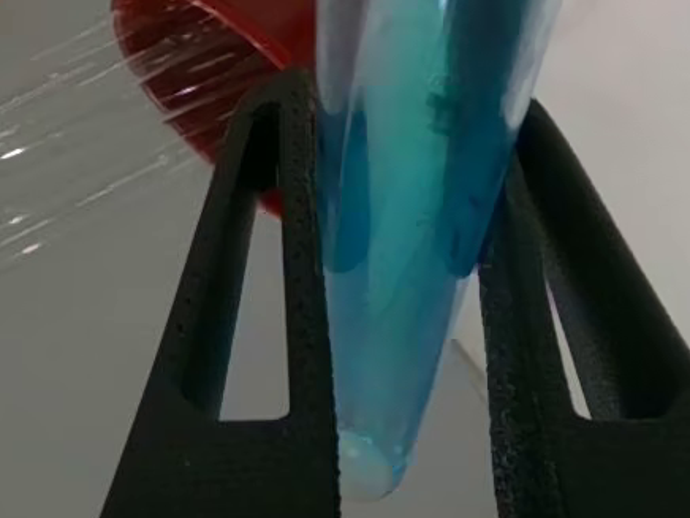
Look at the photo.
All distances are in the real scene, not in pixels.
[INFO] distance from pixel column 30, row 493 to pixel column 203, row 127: 22.5 centimetres
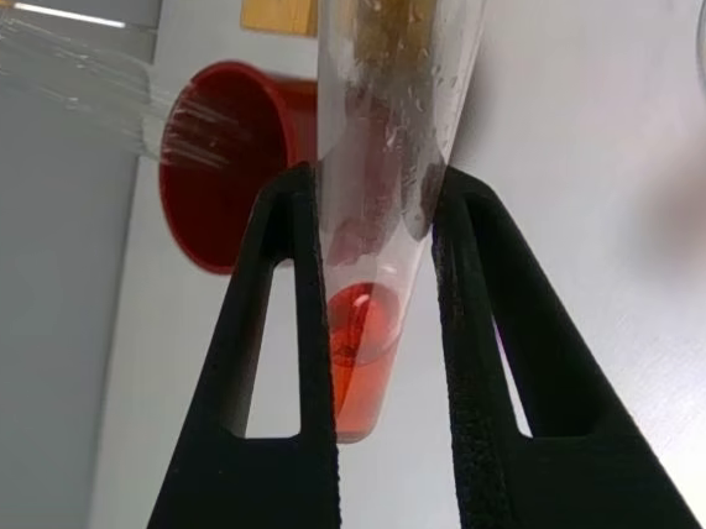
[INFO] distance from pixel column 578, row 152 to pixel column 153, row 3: 29.0 centimetres
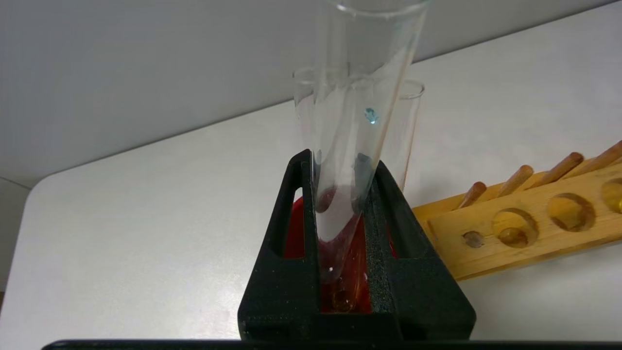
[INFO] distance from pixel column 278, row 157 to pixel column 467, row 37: 23.1 centimetres
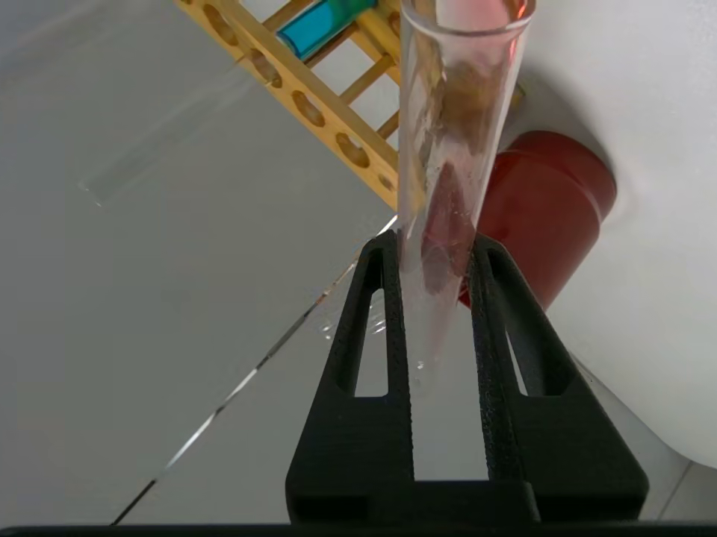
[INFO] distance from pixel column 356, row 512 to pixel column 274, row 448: 38.8 centimetres
